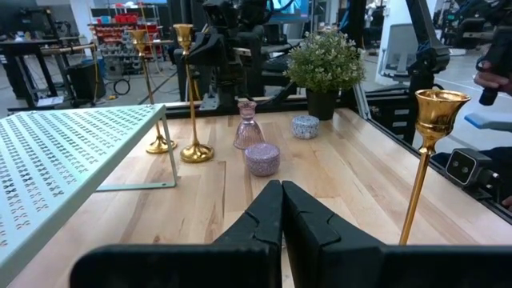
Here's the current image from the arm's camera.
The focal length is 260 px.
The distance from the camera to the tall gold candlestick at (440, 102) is 15.6cm.
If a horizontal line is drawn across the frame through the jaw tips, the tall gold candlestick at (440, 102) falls above it.
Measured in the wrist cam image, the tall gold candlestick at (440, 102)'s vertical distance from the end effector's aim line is 2.7cm up.
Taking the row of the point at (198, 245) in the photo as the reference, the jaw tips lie above it.
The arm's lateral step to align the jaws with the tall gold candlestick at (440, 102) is 10.0cm to the right.
